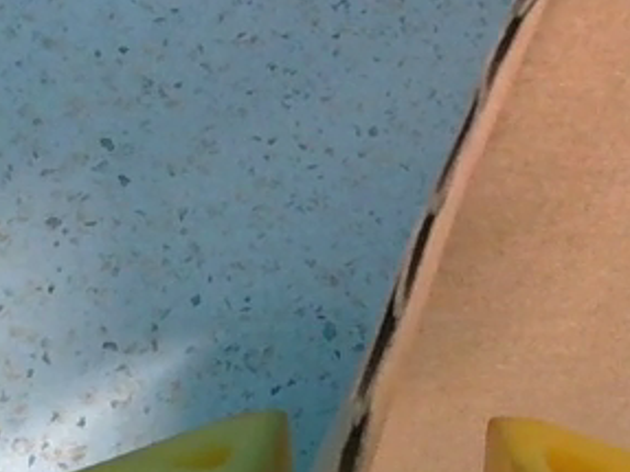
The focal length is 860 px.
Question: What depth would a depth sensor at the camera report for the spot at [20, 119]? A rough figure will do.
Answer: around 248 mm

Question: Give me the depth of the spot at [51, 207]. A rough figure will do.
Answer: around 244 mm

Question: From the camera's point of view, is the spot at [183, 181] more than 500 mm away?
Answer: no

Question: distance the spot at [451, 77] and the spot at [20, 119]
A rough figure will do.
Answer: around 132 mm

